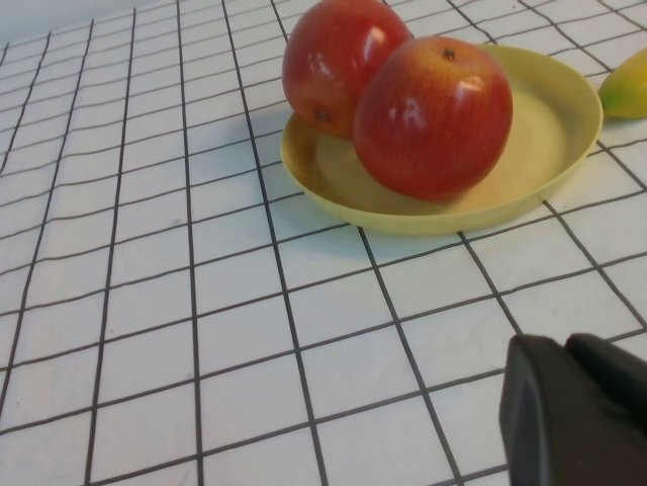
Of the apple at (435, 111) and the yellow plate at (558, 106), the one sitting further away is the yellow plate.
